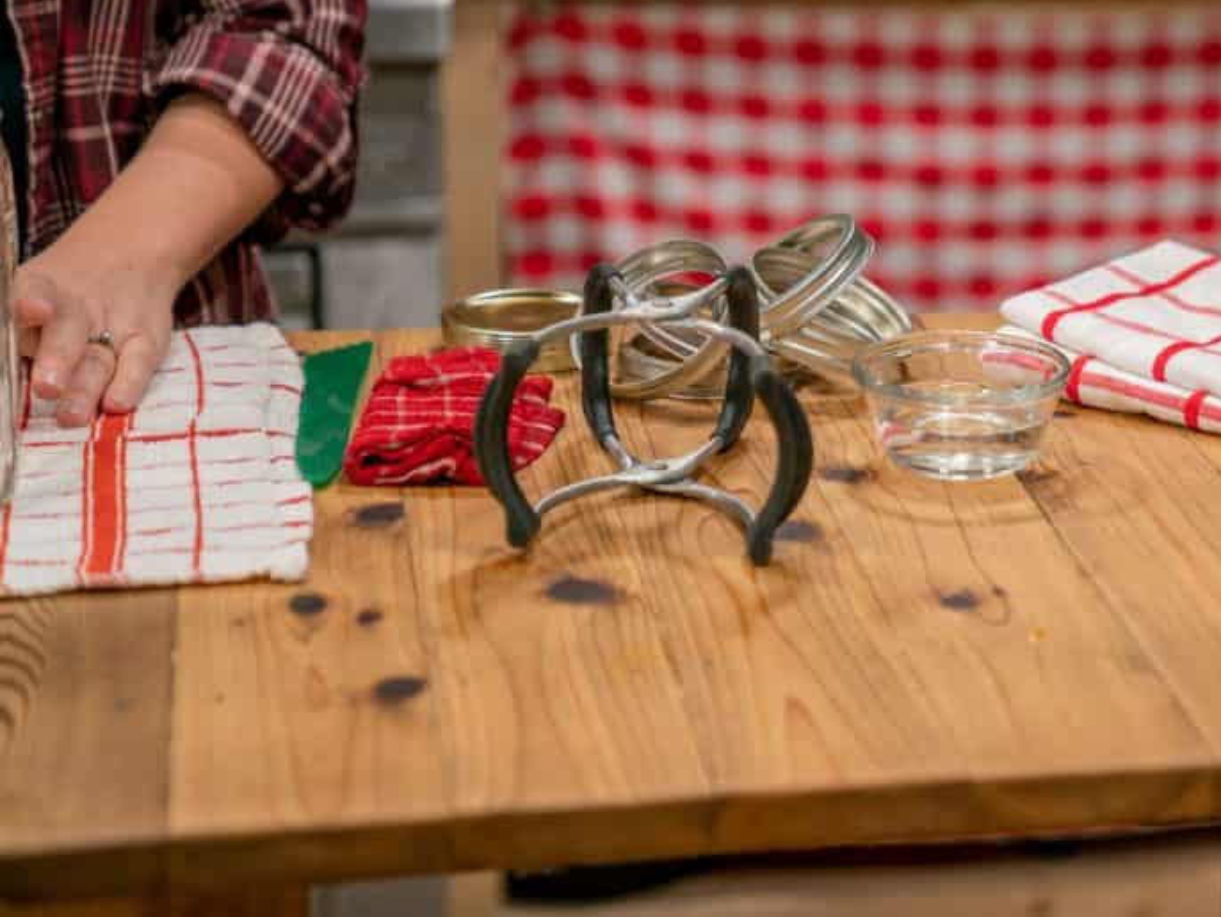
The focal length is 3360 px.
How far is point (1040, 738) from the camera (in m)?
1.45
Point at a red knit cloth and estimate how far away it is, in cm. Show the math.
Pixel: (442, 421)
Edge pixels: (349, 442), (549, 396)
Size in pixels = sqrt((549 - 349)**2 + (442 - 396)**2) = 205 px
True size ~ 10.6 cm
Depth = focal length * true size / size in pixels = 3360 * 10.6 / 205 = 173.7 cm
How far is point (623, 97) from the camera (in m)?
2.92
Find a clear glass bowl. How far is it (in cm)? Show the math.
Pixel: (962, 399)
Edge pixels: (867, 399), (1056, 401)
Size in pixels = sqrt((1056 - 867)**2 + (401 - 399)**2) = 189 px
True size ~ 9.7 cm
Depth = focal length * true size / size in pixels = 3360 * 9.7 / 189 = 172.4 cm
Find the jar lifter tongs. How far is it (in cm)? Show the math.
Pixel: (602, 408)
Edge pixels: (477, 412), (800, 405)
Size in pixels = sqrt((800 - 477)**2 + (412 - 405)**2) = 323 px
True size ~ 15.4 cm
Depth = focal length * true size / size in pixels = 3360 * 15.4 / 323 = 160.2 cm
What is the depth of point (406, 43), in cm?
277.8
